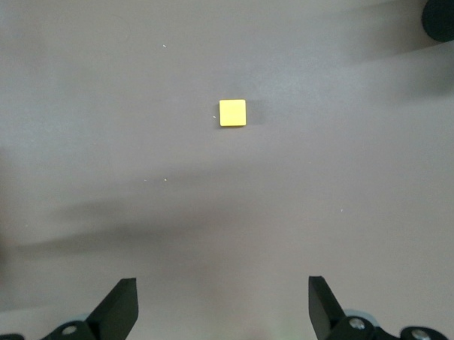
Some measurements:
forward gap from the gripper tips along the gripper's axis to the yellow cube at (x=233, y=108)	41.8cm
